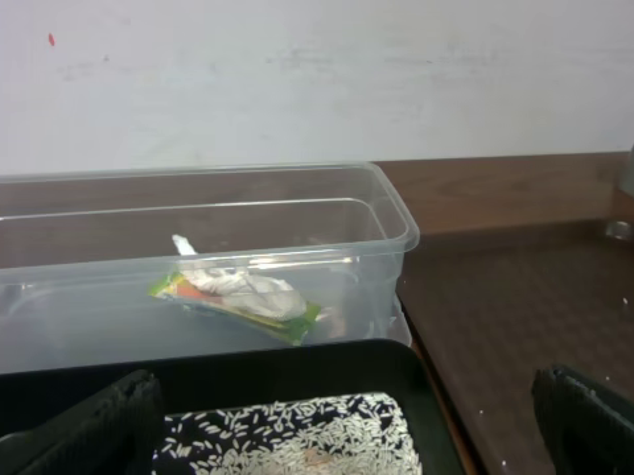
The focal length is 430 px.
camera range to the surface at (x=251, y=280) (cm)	25.4
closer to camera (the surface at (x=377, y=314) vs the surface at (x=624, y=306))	surface at (x=377, y=314)
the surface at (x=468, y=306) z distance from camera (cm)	35.3
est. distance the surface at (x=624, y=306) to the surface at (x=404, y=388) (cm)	22.4
